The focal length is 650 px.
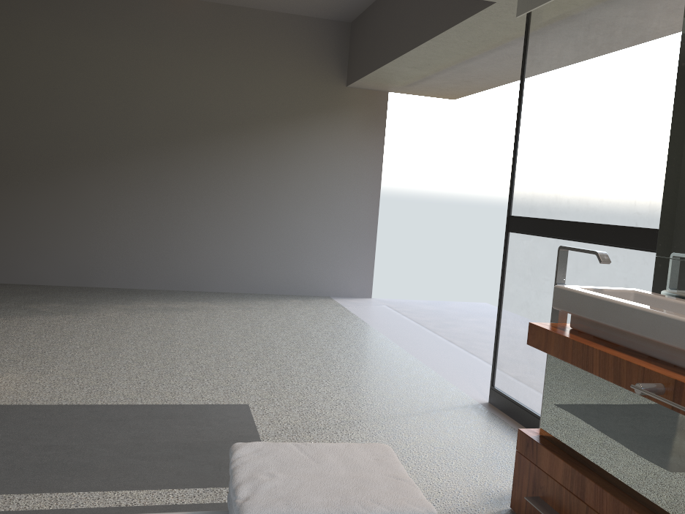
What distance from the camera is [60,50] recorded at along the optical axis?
20.6ft

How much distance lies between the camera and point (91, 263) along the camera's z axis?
657 cm

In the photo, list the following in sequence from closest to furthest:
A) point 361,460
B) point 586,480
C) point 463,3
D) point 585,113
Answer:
point 361,460 < point 586,480 < point 463,3 < point 585,113

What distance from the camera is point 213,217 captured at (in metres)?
6.83

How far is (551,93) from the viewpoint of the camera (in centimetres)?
584

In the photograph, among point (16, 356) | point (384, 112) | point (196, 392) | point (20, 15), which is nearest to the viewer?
point (196, 392)

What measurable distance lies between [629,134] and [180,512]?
15.5 ft

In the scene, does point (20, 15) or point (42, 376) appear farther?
point (20, 15)

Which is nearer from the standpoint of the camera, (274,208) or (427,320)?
(427,320)

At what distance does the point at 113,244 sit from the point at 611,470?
5640 millimetres

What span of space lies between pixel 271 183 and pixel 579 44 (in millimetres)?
4685

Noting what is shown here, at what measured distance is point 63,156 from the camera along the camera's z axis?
21.0 feet

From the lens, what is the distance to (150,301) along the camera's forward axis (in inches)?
238

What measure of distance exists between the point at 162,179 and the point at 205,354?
2927 millimetres

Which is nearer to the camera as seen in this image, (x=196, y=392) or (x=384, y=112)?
(x=196, y=392)

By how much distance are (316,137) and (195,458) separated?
4861 millimetres

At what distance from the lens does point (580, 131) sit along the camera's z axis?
5.43m

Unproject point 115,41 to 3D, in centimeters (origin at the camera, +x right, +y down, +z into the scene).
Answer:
(-227, -215, 640)

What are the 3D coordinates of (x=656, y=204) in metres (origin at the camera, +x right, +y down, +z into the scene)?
(2.21, -0.37, 4.59)

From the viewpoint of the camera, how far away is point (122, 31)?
6.40 meters

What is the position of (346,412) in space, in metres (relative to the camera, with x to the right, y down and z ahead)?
(0.02, 0.81, 3.38)

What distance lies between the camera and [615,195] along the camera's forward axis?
198 inches

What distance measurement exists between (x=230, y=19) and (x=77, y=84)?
1.68 meters
